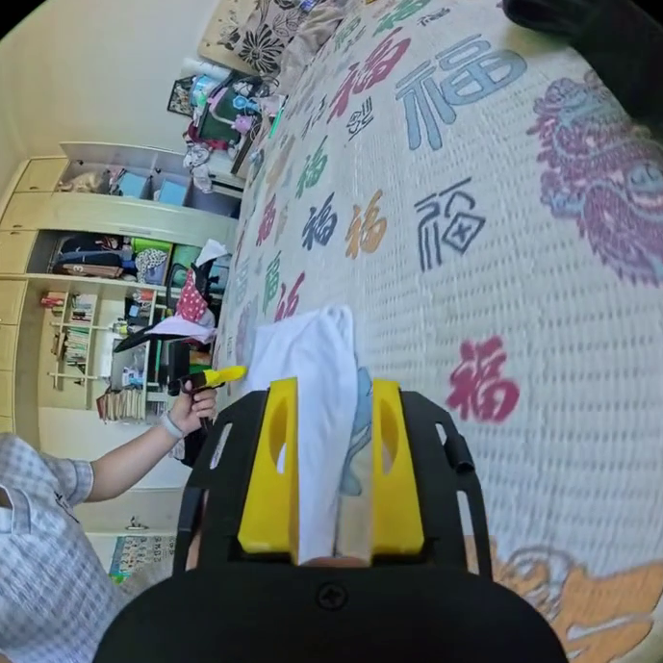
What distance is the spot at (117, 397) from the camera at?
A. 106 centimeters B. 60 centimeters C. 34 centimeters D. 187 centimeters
D
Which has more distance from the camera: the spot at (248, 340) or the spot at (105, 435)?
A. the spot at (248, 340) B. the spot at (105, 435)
B
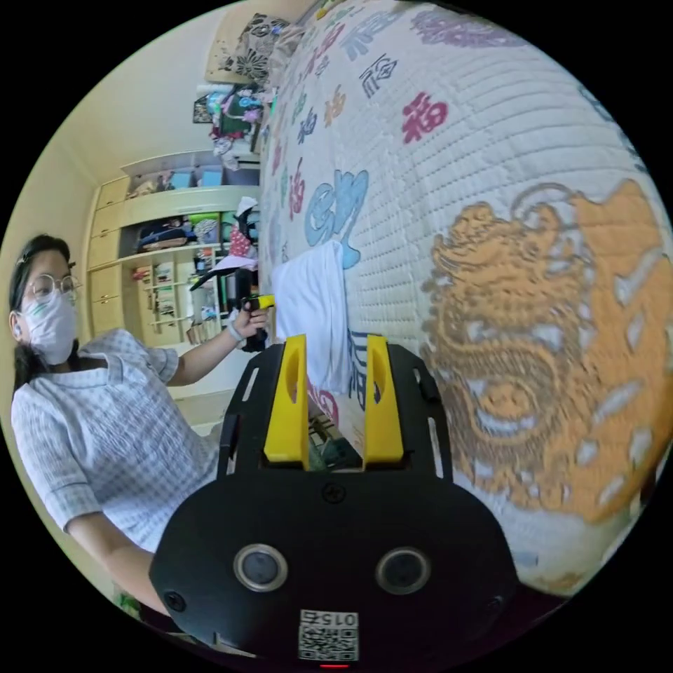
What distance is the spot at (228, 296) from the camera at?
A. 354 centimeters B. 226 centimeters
B
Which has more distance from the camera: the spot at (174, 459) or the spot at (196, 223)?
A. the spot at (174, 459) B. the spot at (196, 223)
B
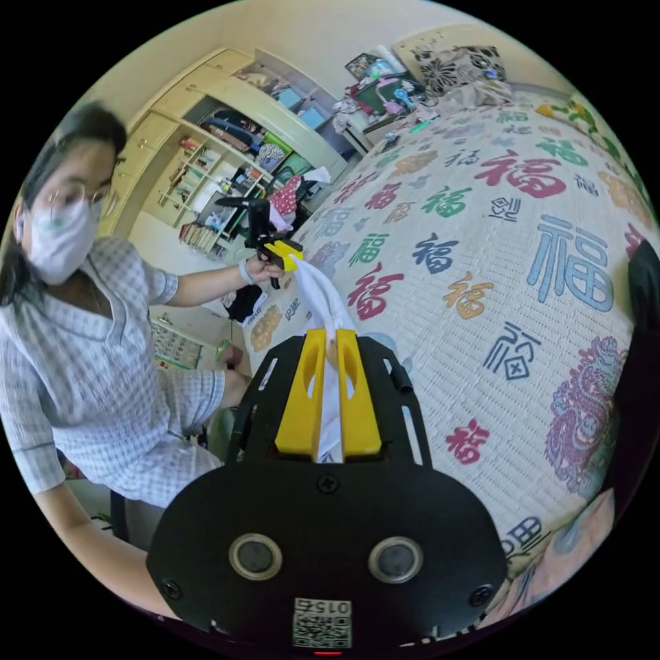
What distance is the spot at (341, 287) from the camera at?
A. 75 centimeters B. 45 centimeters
B
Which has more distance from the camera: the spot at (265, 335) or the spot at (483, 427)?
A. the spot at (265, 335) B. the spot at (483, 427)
A
